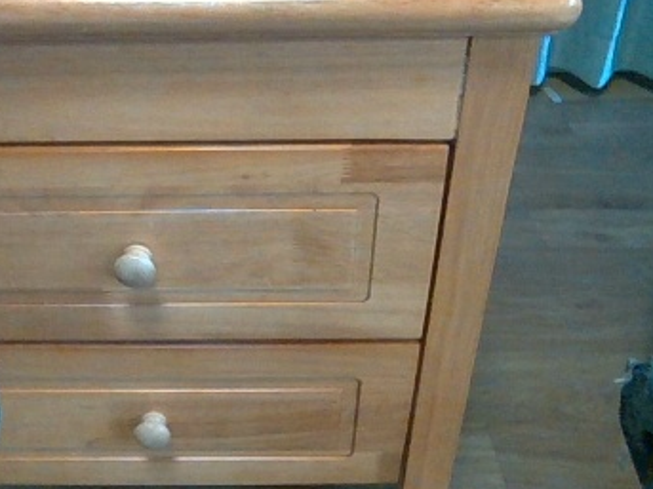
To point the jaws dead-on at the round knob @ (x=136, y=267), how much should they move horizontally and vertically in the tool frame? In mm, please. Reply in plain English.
The in-plane displacement from the gripper axis to the round knob @ (x=136, y=267) amounts to 67 millimeters left and 185 millimeters down.
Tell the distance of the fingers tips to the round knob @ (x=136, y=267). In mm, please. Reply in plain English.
The Euclidean distance from the gripper fingertips to the round knob @ (x=136, y=267) is 359 millimeters.
